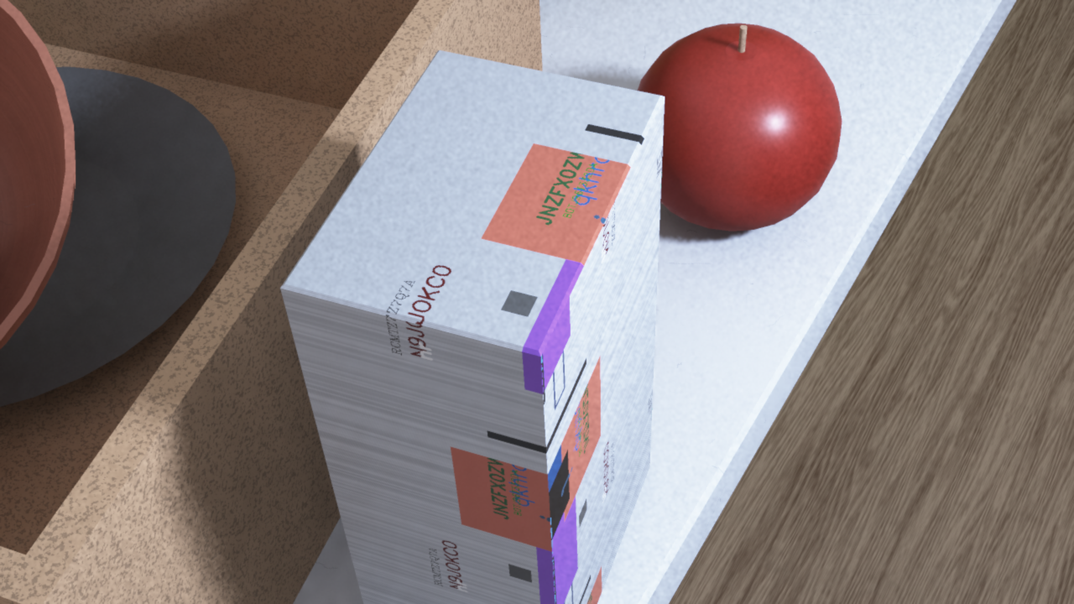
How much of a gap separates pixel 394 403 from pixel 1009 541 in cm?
133.6

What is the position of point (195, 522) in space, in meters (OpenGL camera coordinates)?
(-0.088, -0.056, -0.351)

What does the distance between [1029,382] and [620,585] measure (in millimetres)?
1354

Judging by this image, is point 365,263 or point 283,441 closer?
point 365,263

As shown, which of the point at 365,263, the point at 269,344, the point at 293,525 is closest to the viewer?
the point at 365,263

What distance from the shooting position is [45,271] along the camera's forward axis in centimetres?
40.4

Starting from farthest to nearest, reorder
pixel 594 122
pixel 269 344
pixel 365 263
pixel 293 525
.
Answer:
1. pixel 293 525
2. pixel 269 344
3. pixel 594 122
4. pixel 365 263

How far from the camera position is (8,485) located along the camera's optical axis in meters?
0.458

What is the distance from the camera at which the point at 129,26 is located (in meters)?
0.591

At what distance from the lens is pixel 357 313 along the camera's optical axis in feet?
0.971

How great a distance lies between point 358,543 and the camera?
1.229 feet

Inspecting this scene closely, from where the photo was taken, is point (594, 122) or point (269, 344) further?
point (269, 344)

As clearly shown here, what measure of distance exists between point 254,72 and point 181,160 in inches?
2.41

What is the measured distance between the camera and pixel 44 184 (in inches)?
17.68

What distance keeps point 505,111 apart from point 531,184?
0.088 ft

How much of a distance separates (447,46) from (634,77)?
0.171 m

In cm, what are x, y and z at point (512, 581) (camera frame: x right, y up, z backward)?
(-0.6, -7.3, -35.9)

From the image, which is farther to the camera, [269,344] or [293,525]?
[293,525]

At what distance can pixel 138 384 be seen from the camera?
1.589 ft

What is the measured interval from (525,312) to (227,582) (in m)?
0.142

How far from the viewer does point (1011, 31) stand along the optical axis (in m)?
2.108

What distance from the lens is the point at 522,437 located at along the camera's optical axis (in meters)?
0.308

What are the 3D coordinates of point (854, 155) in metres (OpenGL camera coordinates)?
(0.128, 0.059, -0.554)
